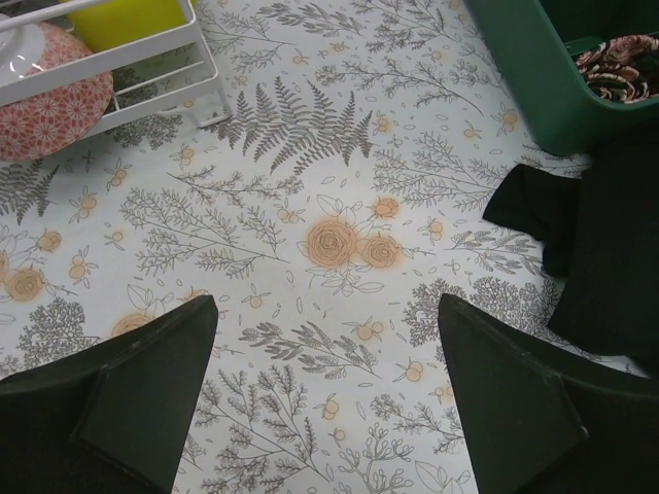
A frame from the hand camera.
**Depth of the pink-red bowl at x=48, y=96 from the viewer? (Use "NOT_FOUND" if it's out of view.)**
27.1 centimetres

